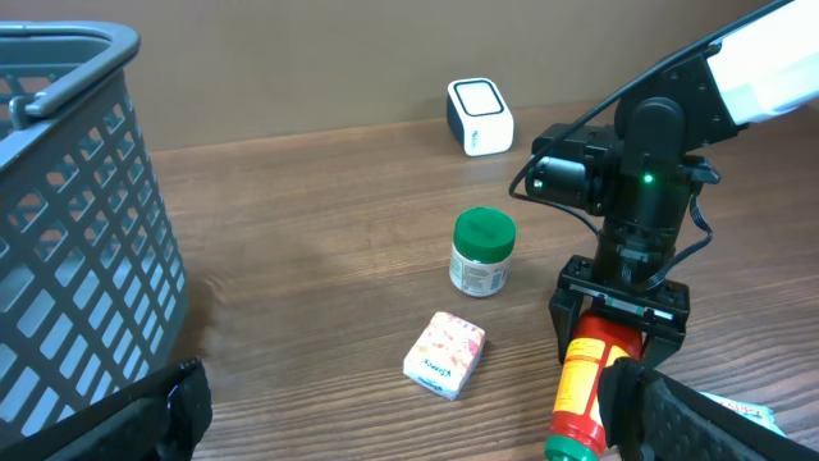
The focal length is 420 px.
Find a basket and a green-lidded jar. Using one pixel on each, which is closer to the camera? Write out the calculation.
Basket: pixel (92, 269), depth ≈ 27.7 cm
Green-lidded jar: pixel (484, 234), depth ≈ 43.9 cm
Depths: 27.7 < 43.9
Closer to the camera: basket
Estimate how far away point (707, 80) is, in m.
0.253
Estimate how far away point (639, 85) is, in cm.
27.6
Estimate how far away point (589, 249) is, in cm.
54.1
